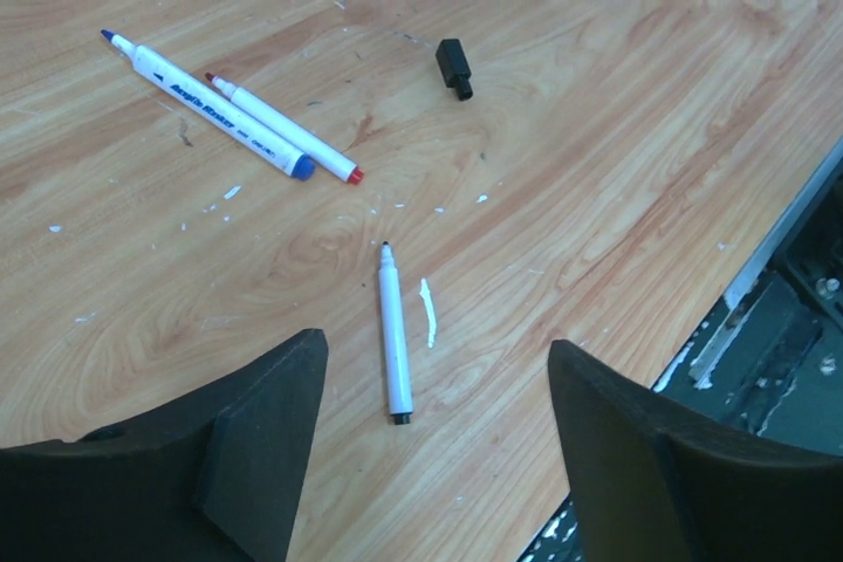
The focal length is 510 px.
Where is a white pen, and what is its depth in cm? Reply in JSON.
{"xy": [150, 64], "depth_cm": 22.7}
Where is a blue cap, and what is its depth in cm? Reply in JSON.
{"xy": [302, 172], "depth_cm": 23.8}
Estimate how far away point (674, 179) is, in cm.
32.2
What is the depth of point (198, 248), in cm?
22.0
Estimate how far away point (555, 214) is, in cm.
28.4
